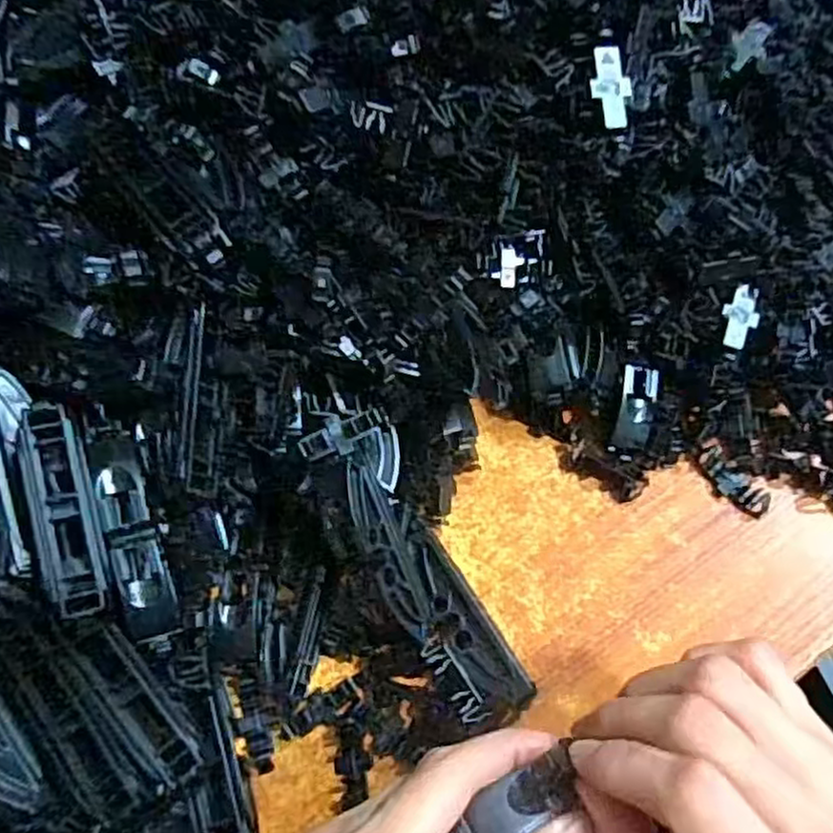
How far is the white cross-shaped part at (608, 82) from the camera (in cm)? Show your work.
Edges: (604, 44), (617, 130)
Actual size ≈ 2.9 cm
Size in pixels = √((617 - 604)² + (130 - 44)²) = 87 px
Focal length ≈ 740 px
Distance = focal length · actual size / size in pixels = 740 · 2.9 / 87 = 24.7 cm
